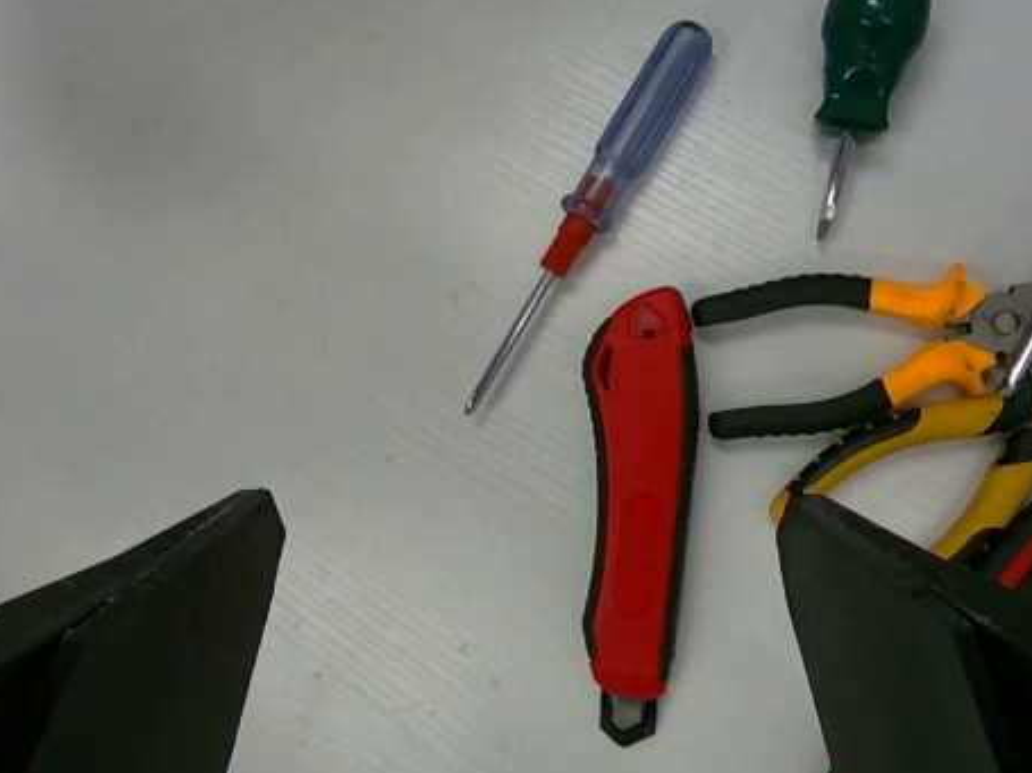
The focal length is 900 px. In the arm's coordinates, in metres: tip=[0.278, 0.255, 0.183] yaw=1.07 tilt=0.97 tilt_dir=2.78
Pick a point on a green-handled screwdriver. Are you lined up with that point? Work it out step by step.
Green-handled screwdriver: at (867, 28)
Going straight down, the gripper lands at: (626, 491)
Gap right in the image ≈ 0.083 m
Gap up in the image ≈ 0.151 m
Image right, in the arm's axes = (cos(yaw), sin(yaw)) = (cos(1.07), sin(1.07)) = (0.480, 0.877)
Image up, in the arm's axes = (-sin(yaw), cos(yaw)) = (-0.877, 0.480)
Move = gap right × image right + gap up × image up = 0.083 × (0.480, 0.877) + 0.151 × (-0.877, 0.480) = (-0.093, 0.145) m
Target = tip + move = (0.278, 0.255) + (-0.093, 0.145) = (0.185, 0.400) m
Distance to move = √((-0.093)² + 0.145²) = 0.172 m
Lined up (within 0.02 m)? 0.172 ≥ 0.02, so no
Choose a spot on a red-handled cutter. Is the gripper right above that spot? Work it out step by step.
Red-handled cutter: at (640, 504)
Going straight down, the gripper lands at: (626, 491)
Gap right in the image ≈ 0.005 m
Gap up in the image ≈ -0.004 m
Image right, in the arm's axes = (cos(yaw), sin(yaw)) = (cos(1.07), sin(1.07)) = (0.480, 0.877)
Image up, in the arm's axes = (-sin(yaw), cos(yaw)) = (-0.877, 0.480)
Move = gap right × image right + gap up × image up = 0.005 × (0.480, 0.877) + (-0.004) × (-0.877, 0.480) = (0.006, 0.002) m
Target = tip + move = (0.278, 0.255) + (0.006, 0.002) = (0.284, 0.257) m
Distance to move = √(0.006² + 0.002²) = 0.006 m
Lined up (within 0.02 m)? 0.006 < 0.02, so yes
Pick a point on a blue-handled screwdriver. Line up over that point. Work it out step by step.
Blue-handled screwdriver: at (633, 130)
Going straight down, the gripper lands at: (626, 491)
Gap right in the image ≈ 0.004 m
Gap up in the image ≈ 0.128 m
Image right, in the arm's axes = (cos(yaw), sin(yaw)) = (cos(1.07), sin(1.07)) = (0.480, 0.877)
Image up, in the arm's axes = (-sin(yaw), cos(yaw)) = (-0.877, 0.480)
Move = gap right × image right + gap up × image up = 0.004 × (0.480, 0.877) + 0.128 × (-0.877, 0.480) = (-0.110, 0.065) m
Target = tip + move = (0.278, 0.255) + (-0.110, 0.065) = (0.168, 0.320) m
Distance to move = √((-0.110)² + 0.065²) = 0.128 m
Already lined up (within 0.02 m)? 0.128 ≥ 0.02, so no
